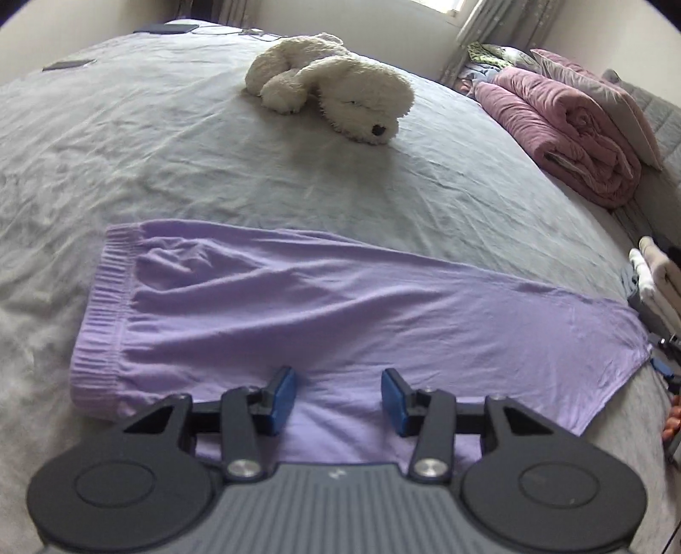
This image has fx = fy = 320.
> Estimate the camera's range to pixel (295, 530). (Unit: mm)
42 mm
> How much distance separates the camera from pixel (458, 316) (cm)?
22.2 cm
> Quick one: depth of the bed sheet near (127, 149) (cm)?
23.7 cm
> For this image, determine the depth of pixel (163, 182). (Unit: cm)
22.1 cm
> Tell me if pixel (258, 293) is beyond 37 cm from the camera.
no
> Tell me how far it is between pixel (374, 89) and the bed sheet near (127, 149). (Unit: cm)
29.4 cm
